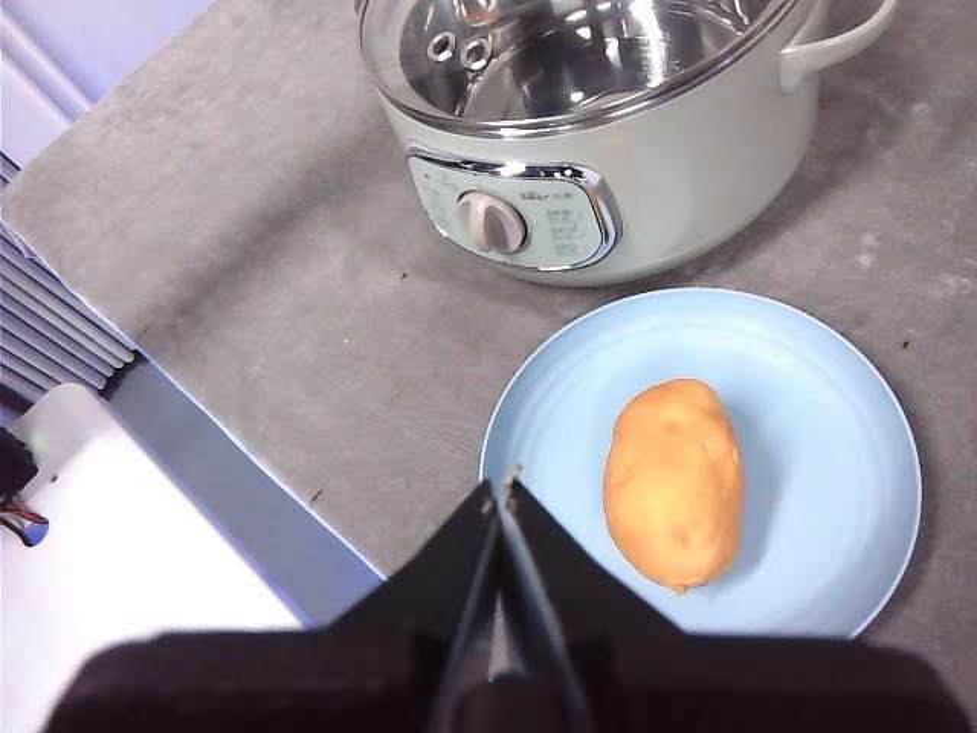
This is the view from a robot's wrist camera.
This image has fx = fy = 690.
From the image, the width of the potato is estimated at 5.9 cm.
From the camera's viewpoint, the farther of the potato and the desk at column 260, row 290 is the desk.
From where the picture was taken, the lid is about 46.5 cm away.
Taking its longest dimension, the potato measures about 9.3 cm.
